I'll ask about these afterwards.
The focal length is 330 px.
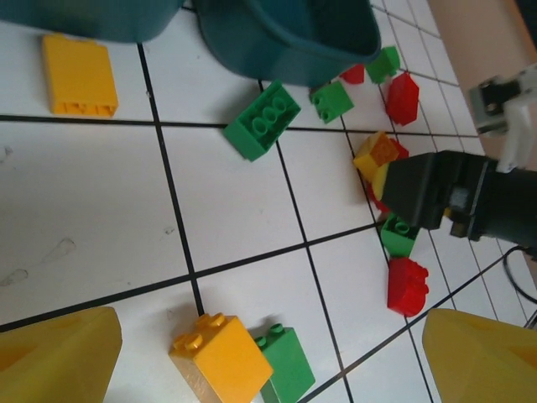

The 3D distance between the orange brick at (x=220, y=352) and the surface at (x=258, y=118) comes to 15.5 cm.
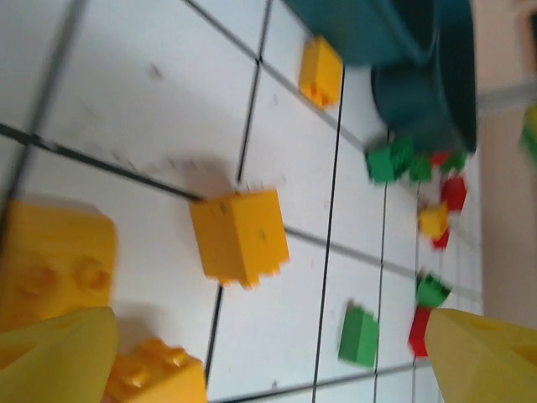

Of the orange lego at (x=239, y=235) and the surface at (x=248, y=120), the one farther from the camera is the surface at (x=248, y=120).
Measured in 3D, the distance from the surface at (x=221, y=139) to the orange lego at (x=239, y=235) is 6.3 cm.
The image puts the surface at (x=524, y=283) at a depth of 66.5 cm.
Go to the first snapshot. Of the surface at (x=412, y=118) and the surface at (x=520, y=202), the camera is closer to the surface at (x=520, y=202).
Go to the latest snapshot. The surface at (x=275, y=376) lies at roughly 20.3 cm from the camera.
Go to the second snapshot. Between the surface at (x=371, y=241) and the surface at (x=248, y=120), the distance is 17.8 cm.
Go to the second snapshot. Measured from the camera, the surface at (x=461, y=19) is 43.5 cm away.
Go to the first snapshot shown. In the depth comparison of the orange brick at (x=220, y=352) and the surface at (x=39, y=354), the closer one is the surface at (x=39, y=354).
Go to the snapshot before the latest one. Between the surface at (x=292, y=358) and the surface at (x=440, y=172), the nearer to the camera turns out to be the surface at (x=292, y=358).
